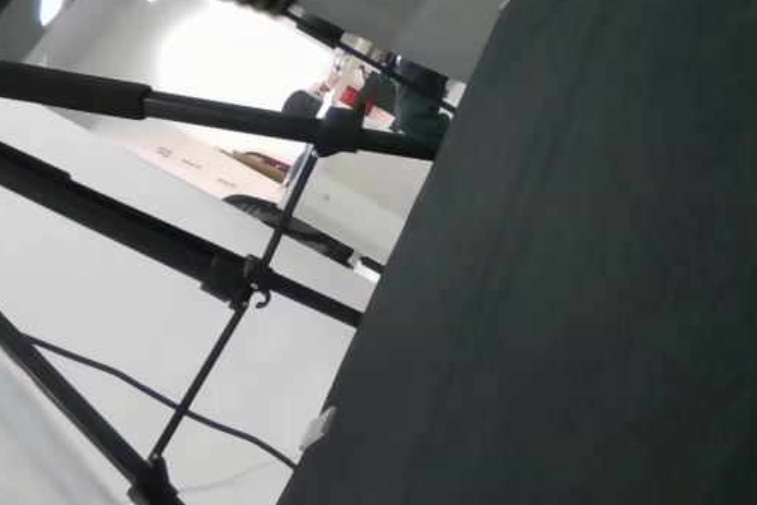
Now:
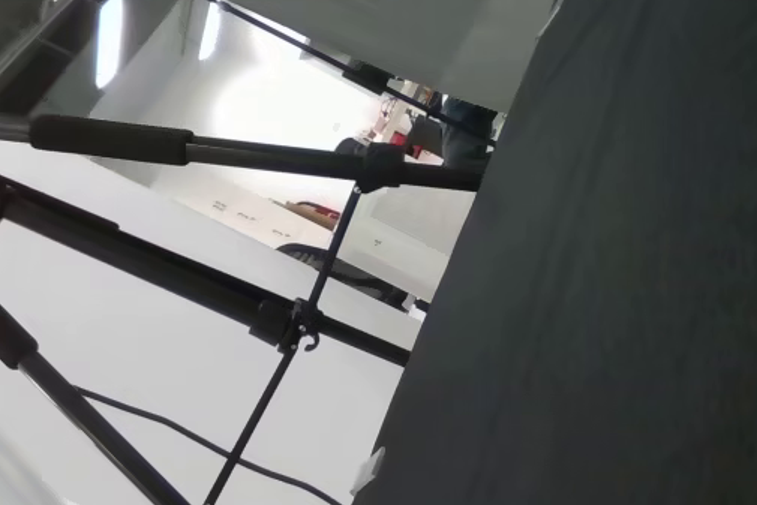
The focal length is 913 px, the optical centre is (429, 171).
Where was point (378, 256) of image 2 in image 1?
[325, 212]
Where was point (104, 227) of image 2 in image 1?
[55, 176]
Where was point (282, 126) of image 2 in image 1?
[232, 75]
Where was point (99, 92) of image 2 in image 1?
[43, 29]
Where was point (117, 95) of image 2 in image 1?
[61, 33]
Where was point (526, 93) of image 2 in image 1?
[486, 68]
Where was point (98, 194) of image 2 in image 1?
[41, 136]
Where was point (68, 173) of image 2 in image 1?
[11, 113]
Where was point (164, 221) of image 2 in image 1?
[109, 166]
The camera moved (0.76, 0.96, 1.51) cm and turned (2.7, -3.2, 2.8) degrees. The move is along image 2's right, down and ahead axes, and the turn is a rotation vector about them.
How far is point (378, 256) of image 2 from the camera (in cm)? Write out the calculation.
Same point in image 1: (325, 212)
Lens distortion: small
Without the rotation = (325, 212) rotated by (-2.7, 3.2, -2.8) degrees = (379, 259)
Parallax in y = 259 - 256 = 3 px, too small to triangulate
Depth by eye ≈ 297.5 cm
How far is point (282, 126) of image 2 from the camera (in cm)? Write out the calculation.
Same point in image 1: (232, 75)
Lens distortion: small
Without the rotation = (232, 75) rotated by (-2.7, 3.2, -2.8) degrees = (282, 127)
Parallax in y = 127 - 126 = 1 px, too small to triangulate
Depth by eye ≈ 721.5 cm
